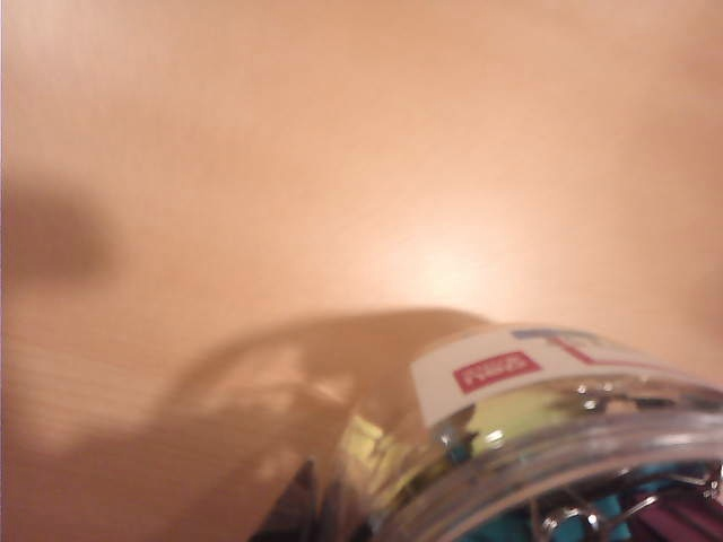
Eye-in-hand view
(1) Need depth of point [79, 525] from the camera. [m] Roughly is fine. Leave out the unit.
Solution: 0.13
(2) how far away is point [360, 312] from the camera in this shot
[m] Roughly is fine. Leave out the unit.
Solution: 0.14
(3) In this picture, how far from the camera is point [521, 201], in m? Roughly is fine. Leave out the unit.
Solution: 0.15
